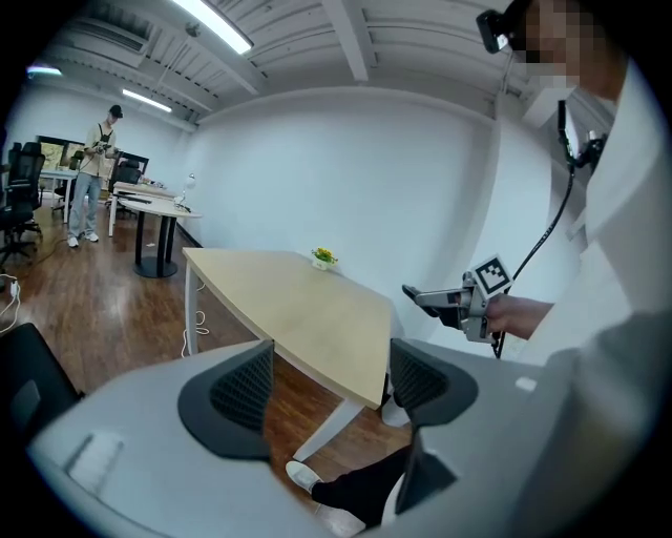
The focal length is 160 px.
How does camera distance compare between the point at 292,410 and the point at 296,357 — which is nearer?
the point at 296,357

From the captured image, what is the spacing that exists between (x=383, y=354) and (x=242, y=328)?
1.419m

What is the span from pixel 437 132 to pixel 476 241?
98.4 cm

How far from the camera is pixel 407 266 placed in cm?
120.3

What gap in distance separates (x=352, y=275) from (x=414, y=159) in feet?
3.755

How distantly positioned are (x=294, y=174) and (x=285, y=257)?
0.981m

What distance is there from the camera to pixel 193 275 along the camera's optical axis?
2.216ft

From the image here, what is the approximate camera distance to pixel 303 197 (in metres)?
1.524

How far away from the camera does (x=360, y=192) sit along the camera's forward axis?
130.3 cm

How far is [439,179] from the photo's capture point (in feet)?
3.424

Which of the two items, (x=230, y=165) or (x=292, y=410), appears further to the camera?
(x=230, y=165)

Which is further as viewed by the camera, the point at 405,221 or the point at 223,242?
the point at 223,242

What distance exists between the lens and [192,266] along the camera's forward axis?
570 mm

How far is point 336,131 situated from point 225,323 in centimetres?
222.6

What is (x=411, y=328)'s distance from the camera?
1219 mm

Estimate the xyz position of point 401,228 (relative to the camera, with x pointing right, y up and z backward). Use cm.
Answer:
(52.2, 31.1, -120.1)

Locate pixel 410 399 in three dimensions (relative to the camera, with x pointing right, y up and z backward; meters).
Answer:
(0.041, -0.074, -0.068)

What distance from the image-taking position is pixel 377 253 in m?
1.292

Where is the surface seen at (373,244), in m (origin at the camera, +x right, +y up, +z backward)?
(0.307, 0.192, -1.299)

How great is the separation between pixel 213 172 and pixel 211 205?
65.3 cm

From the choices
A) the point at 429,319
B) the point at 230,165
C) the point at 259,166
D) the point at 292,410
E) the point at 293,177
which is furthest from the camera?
the point at 230,165

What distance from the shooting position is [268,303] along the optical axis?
1.803 feet

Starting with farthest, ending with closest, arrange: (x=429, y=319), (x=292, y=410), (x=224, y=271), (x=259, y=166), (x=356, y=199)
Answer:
(x=259, y=166) > (x=356, y=199) > (x=429, y=319) > (x=292, y=410) > (x=224, y=271)
